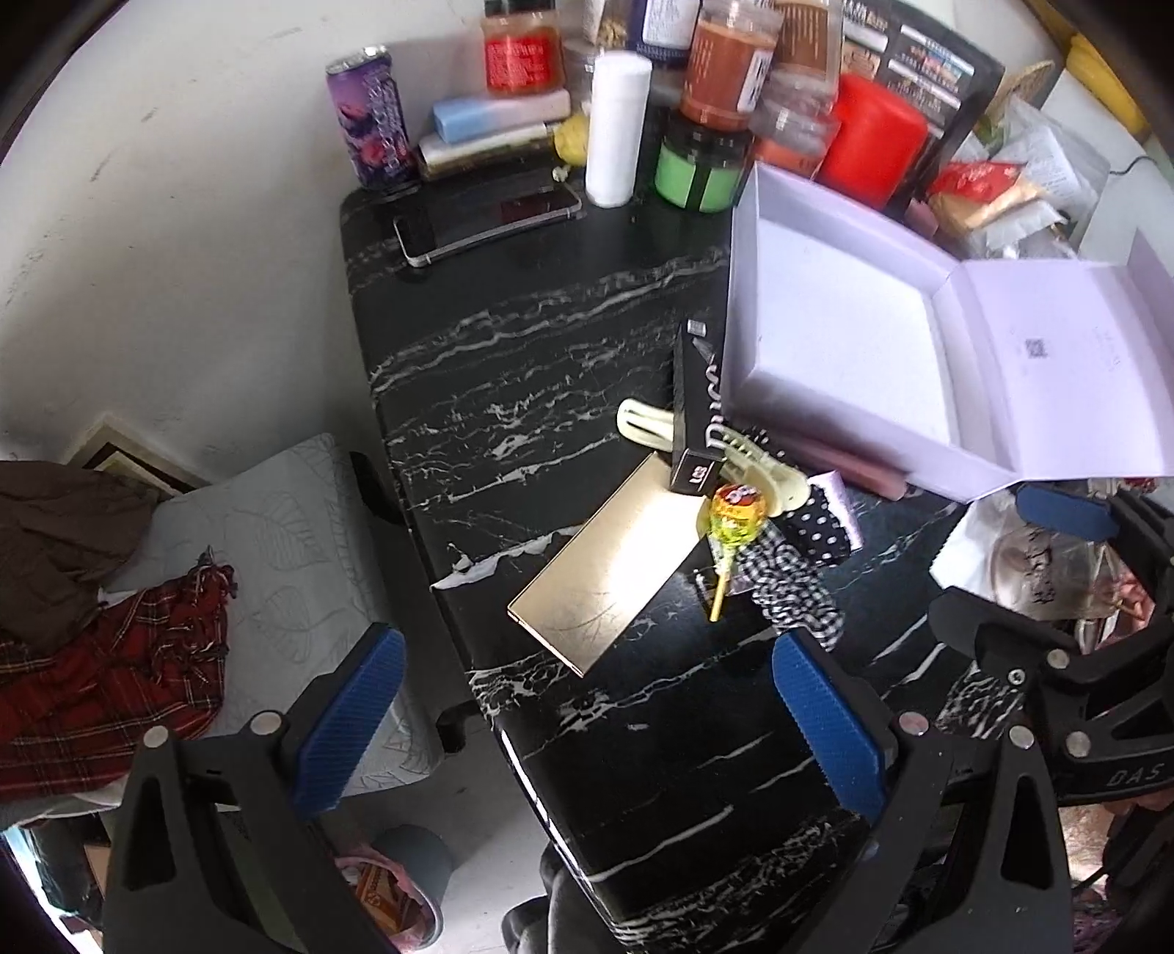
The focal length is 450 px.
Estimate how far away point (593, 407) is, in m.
0.259
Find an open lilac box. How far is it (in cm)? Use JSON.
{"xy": [837, 323], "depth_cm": 28.9}
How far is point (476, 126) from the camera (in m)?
0.282
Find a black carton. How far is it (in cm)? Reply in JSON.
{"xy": [695, 408], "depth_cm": 20.3}
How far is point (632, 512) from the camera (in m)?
0.202
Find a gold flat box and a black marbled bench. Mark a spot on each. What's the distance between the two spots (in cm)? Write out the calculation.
Gold flat box: at (606, 569), depth ≈ 19.4 cm
Black marbled bench: at (529, 353), depth ≈ 26.8 cm
Gap in the image plane ≈ 12.8 cm
Depth gap = 26.8 − 19.4 = 7.4 cm
Straight-line distance = √(gap in the image plane² + depth gap²) = √(12.8² + 7.4²) = 14.8 cm
